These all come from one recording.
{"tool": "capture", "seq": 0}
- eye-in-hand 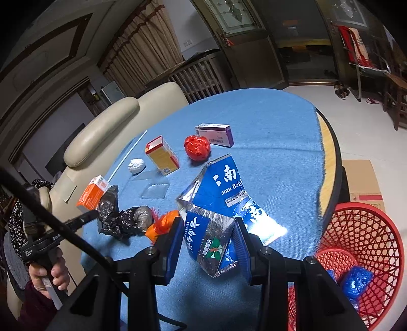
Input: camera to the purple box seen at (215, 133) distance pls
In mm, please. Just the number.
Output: 340
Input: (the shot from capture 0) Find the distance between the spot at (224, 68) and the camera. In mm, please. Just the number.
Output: 1750
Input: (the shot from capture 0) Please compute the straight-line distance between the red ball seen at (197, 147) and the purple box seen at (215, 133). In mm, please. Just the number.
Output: 57
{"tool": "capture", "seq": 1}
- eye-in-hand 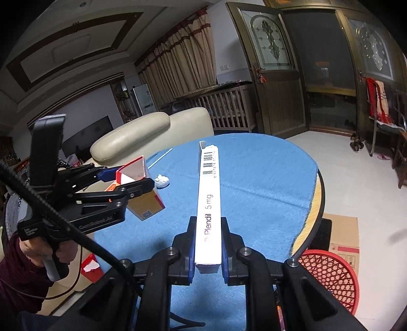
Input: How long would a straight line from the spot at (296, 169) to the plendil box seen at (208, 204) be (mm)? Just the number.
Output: 433
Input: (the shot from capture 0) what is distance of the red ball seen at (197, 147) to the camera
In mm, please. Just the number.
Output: 320
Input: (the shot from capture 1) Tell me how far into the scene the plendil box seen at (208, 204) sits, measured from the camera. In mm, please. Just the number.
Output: 109
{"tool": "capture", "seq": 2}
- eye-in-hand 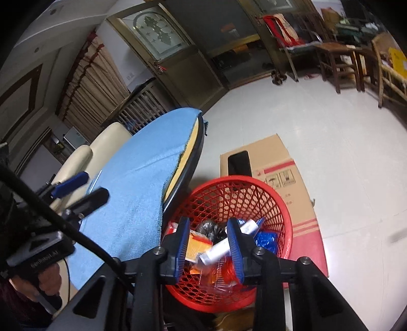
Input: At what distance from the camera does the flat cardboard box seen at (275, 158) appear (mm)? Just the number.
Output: 437
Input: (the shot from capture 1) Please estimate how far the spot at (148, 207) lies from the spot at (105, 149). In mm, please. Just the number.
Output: 680
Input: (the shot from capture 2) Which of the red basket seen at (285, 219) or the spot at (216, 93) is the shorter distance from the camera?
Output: red basket seen at (285, 219)
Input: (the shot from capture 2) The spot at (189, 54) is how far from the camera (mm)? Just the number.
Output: 1693
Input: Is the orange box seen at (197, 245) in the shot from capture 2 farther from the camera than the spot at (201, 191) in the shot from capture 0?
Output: Yes.
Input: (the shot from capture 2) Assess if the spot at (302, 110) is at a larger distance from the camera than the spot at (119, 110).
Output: No.
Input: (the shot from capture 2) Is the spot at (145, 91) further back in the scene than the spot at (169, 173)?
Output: Yes.
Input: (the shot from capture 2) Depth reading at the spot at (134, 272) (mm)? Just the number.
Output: 65
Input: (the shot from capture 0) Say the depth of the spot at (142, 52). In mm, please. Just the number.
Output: 2312
